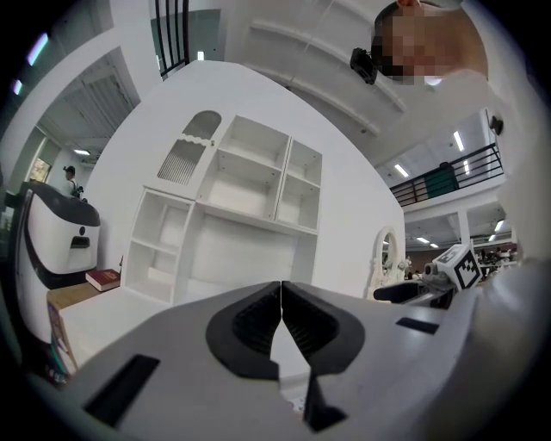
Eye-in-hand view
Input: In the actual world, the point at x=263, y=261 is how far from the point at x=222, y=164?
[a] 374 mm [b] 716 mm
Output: b
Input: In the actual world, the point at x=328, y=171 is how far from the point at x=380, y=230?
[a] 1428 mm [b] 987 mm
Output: b
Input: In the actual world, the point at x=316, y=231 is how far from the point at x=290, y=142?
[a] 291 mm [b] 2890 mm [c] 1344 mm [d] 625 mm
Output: d
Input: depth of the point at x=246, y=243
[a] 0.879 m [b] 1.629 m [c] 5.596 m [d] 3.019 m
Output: a
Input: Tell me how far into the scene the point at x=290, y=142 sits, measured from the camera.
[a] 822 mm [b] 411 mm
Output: a
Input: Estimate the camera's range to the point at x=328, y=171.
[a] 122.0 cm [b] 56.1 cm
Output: a
